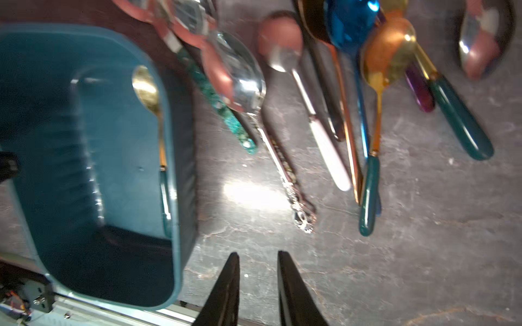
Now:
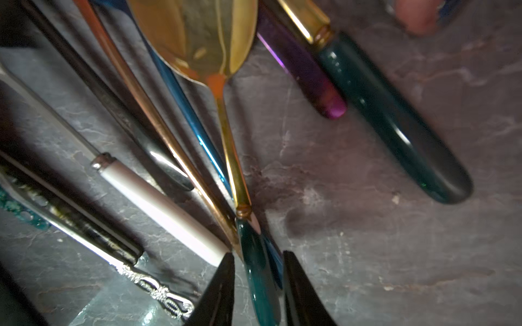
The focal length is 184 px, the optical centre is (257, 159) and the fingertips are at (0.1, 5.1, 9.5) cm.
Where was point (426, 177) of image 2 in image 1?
[471, 145]
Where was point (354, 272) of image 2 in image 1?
[419, 207]
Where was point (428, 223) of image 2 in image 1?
[466, 178]
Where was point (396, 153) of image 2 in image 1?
[456, 132]
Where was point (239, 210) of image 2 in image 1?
[373, 151]
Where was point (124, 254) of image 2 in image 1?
[290, 175]
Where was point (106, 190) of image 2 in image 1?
[290, 137]
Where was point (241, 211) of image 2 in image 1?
[374, 151]
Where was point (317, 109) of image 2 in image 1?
[420, 107]
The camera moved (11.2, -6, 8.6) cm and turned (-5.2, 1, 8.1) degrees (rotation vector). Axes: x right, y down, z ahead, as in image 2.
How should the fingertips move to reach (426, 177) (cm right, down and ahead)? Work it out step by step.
Same point in image 1: (471, 145)
Lens distortion: small
Corrected for the turn = (471, 145) rotated by (5.2, -1, -8.1) degrees = (462, 99)
Parallax in y = 99 - 177 = -78 px
Pixels from centre = 99 - 159 = -60 px
Depth = (focal length × move down - pixels from centre × move ahead) / parallax = (184 × (-6) - (-60) × 8.6) / (-78) = (-1104 - (-516)) / (-78) = -588 / (-78) = 7.5 cm
Right of the camera = (x - centre x) × depth / focal length = (426 - 257) × 7.5 / 184 = 6.9 cm
Down from the camera = (y - centre y) × depth / focal length = (177 - 159) × 7.5 / 184 = 0.7 cm
Offset = (right, down, depth) - fingertips = (6.9, 0.7, 7.5) - (0.1, 5.1, 9.5) = (6.8, -4.4, -2.0) cm
Between the fingers? no
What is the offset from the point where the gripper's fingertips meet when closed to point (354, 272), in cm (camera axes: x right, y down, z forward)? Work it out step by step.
Same point in image 1: (419, 207)
Lens distortion: small
Corrected for the turn = (419, 207) rotated by (5.2, -1, -8.1) degrees = (415, 167)
Parallax in y = 167 - 272 = -105 px
Pixels from centre = 167 - 159 = 8 px
Depth = (focal length × move down - pixels from centre × move ahead) / parallax = (184 × (-6) - 8 × 8.6) / (-105) = (-1104 - 68.8) / (-105) = -1172.8 / (-105) = 11.2 cm
Right of the camera ≈ 6.0 cm
Down from the camera ≈ 6.5 cm
Offset = (right, down, depth) - fingertips = (6.0, 6.5, 11.2) - (0.1, 5.1, 9.5) = (5.9, 1.4, 1.7) cm
Between the fingers? no
